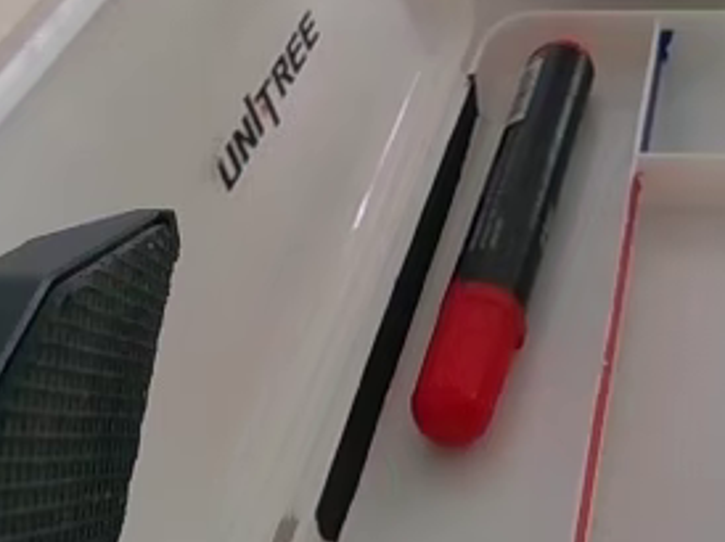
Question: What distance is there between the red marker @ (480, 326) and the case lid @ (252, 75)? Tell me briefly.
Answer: The Euclidean distance from the red marker @ (480, 326) to the case lid @ (252, 75) measures 6.7 centimetres.

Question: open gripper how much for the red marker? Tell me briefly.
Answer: The breadth of the red marker is about 1.6 centimetres.

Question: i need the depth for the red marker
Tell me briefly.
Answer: From the viewpoint of this photo, the red marker is 21.0 centimetres away.

